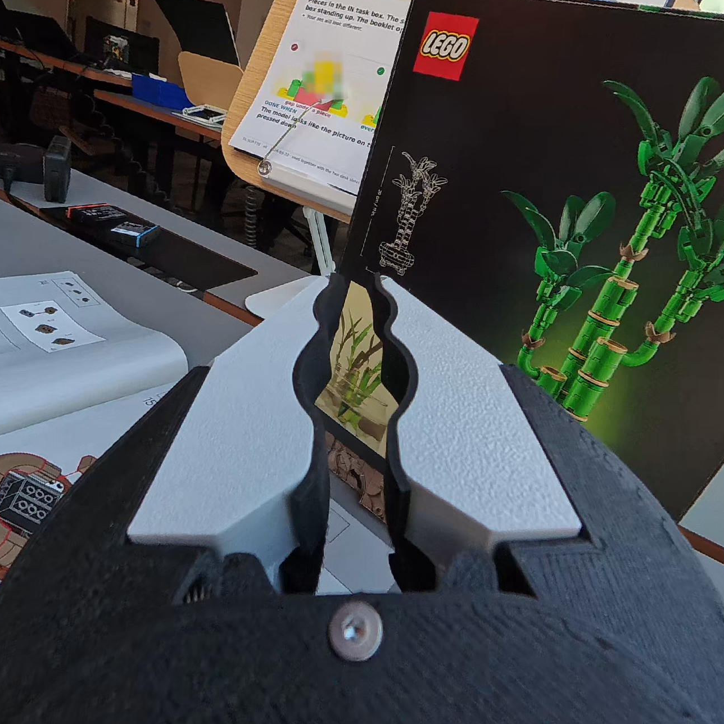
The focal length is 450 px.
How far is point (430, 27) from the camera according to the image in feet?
0.616

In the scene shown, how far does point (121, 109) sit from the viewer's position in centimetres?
204.8

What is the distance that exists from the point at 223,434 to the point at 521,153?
0.168 m

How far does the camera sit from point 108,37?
7.209 feet

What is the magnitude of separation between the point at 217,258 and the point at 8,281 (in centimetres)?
21.2

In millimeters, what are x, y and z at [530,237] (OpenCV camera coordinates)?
(71, -54, 187)

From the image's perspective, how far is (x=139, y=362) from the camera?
305mm

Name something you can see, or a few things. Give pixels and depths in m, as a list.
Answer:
- black lego box (641, 185): 0.161 m
- stand (276, 31): 0.375 m

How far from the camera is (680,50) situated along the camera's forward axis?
144 mm

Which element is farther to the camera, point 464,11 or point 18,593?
point 464,11

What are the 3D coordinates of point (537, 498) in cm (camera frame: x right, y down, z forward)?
(2.7, 2.0, 7.1)

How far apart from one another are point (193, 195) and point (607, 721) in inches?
141.09

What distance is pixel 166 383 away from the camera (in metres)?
0.318

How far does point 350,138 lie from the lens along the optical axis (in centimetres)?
35.3

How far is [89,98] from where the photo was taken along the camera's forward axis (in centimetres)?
203.3

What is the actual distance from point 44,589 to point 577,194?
19.4cm
